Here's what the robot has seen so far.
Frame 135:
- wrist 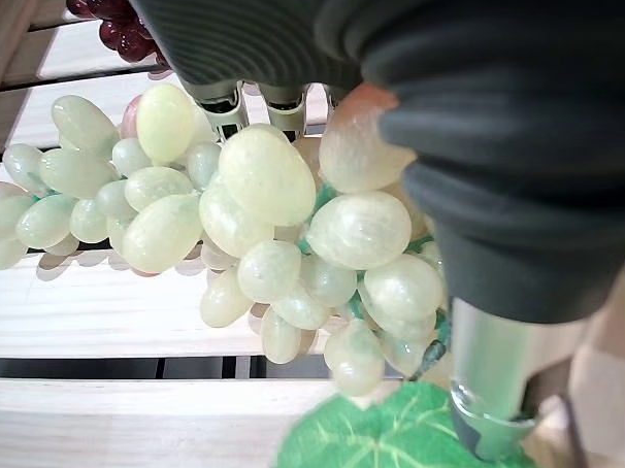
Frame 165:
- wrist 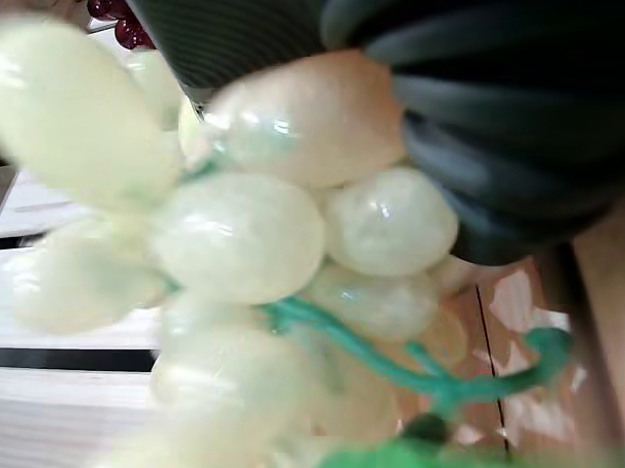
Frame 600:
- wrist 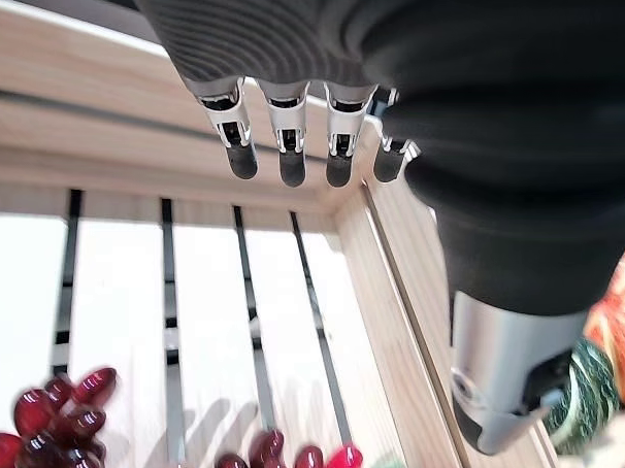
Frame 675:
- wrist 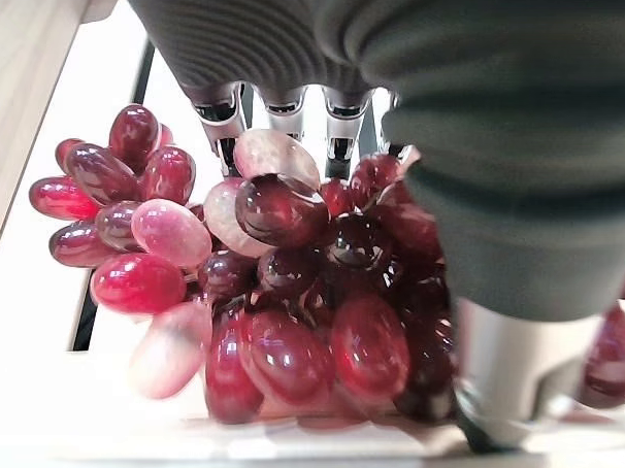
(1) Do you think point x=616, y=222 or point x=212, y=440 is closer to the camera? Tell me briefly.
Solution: Point x=616, y=222 is in front.
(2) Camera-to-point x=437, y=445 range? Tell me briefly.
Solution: Point x=437, y=445 sits about 8 centimeters away.
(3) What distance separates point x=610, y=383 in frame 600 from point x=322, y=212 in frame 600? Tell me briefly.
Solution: Best guess: 37 centimeters.
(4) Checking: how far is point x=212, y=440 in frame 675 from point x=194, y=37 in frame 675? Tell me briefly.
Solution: 11 centimeters
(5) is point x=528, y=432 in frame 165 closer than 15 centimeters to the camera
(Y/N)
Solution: Y
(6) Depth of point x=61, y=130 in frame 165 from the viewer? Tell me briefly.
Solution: Close to 6 centimeters.
